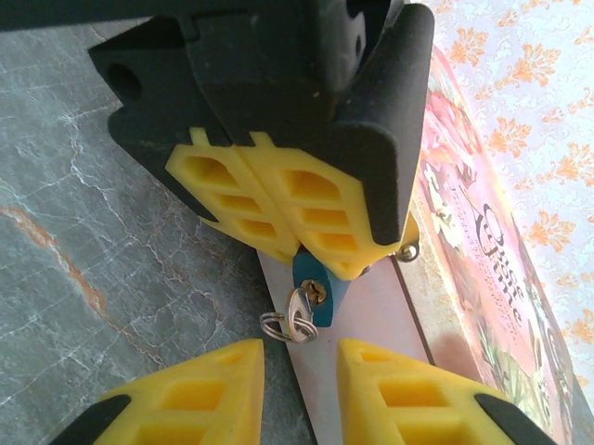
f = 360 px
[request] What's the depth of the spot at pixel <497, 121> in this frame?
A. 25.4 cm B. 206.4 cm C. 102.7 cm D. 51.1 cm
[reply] D. 51.1 cm
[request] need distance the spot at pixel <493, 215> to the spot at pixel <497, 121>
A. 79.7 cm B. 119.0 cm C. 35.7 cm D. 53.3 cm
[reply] C. 35.7 cm
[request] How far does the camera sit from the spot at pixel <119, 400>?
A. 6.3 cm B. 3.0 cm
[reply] A. 6.3 cm
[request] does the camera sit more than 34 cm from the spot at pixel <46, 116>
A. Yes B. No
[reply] B. No
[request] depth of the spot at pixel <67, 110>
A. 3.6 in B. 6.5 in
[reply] B. 6.5 in
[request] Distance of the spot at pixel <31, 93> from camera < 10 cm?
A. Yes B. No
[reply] B. No
